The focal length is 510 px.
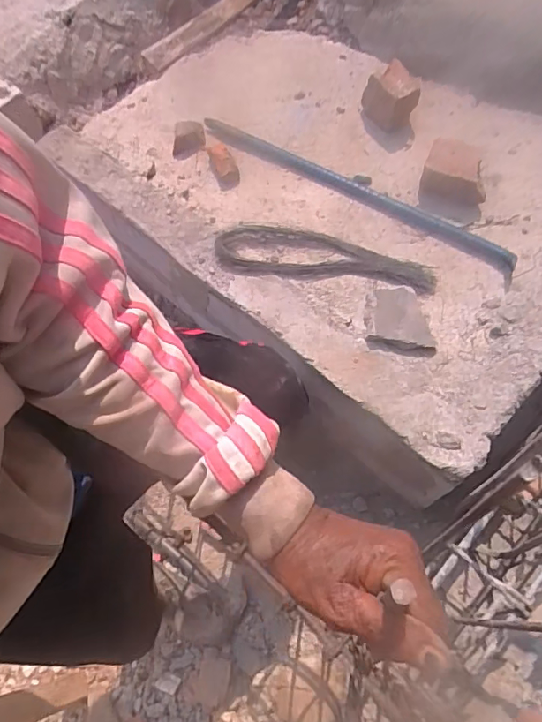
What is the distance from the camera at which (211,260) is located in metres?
1.022

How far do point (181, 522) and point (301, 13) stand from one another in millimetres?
1646

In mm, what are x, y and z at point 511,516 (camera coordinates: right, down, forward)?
(577, 374, 1214)

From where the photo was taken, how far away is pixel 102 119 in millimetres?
1223

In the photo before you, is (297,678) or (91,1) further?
(91,1)

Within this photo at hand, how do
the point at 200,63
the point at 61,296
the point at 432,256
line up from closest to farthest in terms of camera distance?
the point at 61,296 → the point at 432,256 → the point at 200,63

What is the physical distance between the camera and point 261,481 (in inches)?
13.06

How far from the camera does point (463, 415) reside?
0.872m

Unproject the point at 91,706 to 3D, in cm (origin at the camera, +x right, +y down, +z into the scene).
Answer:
(-39.4, 75.7, 110.9)

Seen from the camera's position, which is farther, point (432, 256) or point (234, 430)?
point (432, 256)

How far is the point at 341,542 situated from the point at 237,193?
0.909 m

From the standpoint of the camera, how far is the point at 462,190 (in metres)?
1.018

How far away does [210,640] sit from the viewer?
114.5 cm

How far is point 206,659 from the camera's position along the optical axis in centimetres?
112.7

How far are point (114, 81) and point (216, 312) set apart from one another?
2.881ft

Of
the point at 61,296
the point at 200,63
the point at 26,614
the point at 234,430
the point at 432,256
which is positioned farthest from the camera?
the point at 200,63

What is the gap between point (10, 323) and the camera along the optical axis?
0.277m

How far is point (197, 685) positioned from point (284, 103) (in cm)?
130.6

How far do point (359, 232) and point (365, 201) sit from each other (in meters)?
0.084

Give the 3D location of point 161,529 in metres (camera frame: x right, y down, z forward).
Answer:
(-0.269, 0.414, 1.248)

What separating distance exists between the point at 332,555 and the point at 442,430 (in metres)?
0.604

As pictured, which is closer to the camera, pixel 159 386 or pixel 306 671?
pixel 159 386

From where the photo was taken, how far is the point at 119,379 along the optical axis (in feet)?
1.030
